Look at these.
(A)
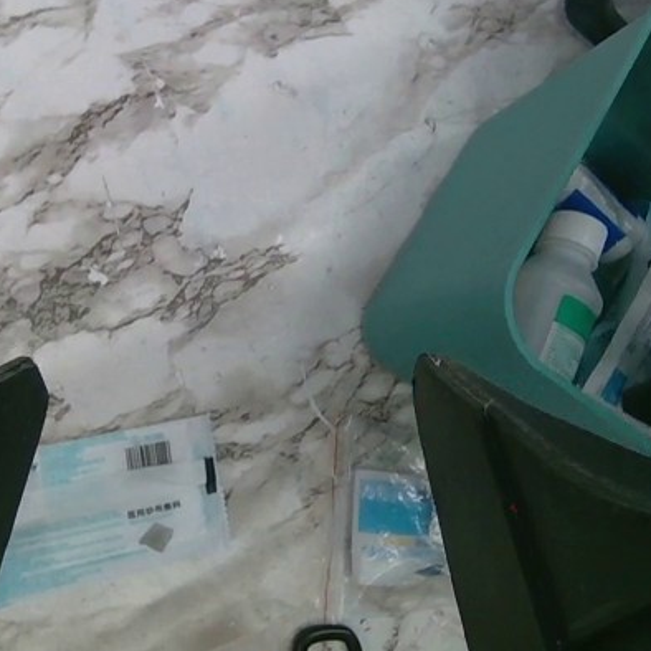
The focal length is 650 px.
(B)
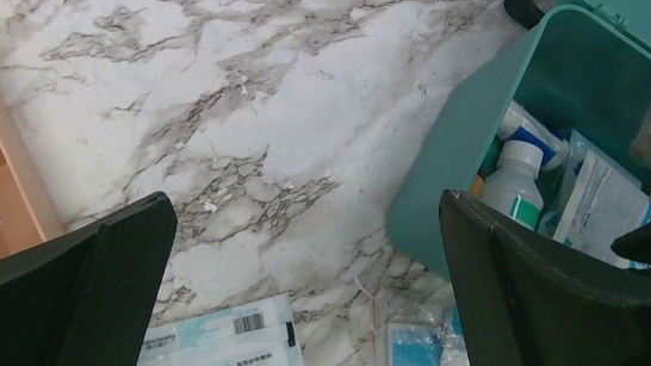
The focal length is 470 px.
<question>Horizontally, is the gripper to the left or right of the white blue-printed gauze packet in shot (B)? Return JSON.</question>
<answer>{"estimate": "right"}</answer>
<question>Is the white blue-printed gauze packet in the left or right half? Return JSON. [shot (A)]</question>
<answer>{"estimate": "left"}</answer>
